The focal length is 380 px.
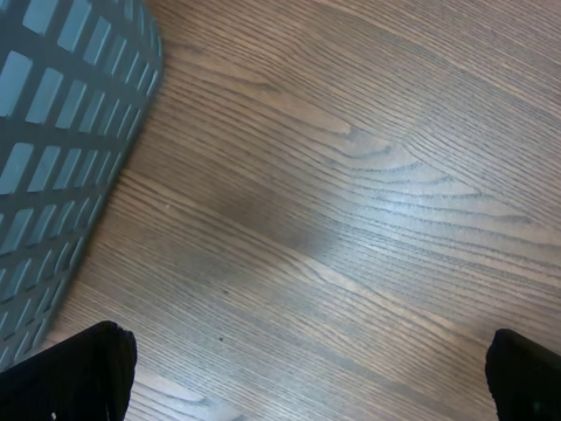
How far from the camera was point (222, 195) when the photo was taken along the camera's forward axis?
13.57 inches

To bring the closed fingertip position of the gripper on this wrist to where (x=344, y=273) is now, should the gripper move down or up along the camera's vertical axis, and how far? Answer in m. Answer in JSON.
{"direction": "down", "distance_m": 0.023}

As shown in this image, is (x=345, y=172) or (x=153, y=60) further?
(x=345, y=172)

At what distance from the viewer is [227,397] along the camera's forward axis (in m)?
0.358

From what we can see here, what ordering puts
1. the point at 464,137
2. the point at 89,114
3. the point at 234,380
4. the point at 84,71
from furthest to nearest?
the point at 234,380
the point at 464,137
the point at 89,114
the point at 84,71

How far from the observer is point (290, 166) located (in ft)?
1.114

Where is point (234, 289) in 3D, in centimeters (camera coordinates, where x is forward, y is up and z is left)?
(35.0, -7.2, 4.2)

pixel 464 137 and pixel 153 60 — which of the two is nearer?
pixel 153 60

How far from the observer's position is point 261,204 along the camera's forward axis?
1.126 ft

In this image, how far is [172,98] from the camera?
341 mm

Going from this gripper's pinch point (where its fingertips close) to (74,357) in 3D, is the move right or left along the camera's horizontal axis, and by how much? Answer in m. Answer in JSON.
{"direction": "left", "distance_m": 0.047}

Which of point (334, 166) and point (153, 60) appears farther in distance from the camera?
point (334, 166)

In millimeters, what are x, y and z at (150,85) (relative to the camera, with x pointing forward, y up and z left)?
(306, 98, 102)

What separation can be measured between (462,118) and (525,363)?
0.980ft

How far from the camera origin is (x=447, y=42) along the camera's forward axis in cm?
32.5

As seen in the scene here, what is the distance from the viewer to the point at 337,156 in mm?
337

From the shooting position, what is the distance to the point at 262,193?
0.343m

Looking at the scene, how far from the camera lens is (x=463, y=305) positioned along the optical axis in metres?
0.340

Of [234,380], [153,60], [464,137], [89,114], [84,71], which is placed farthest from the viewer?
[234,380]

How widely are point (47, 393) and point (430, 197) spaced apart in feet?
1.053

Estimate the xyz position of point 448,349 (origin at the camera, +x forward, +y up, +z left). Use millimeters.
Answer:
(343, -130, -157)

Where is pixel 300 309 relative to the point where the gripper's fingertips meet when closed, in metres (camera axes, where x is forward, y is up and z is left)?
(0.253, -0.057, -0.013)

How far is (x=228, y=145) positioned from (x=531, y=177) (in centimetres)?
27.5

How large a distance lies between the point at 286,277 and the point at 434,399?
0.182 meters

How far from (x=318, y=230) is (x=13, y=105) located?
0.780 feet

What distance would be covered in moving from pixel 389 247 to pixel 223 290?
0.156 meters

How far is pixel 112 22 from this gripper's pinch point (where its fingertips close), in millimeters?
204
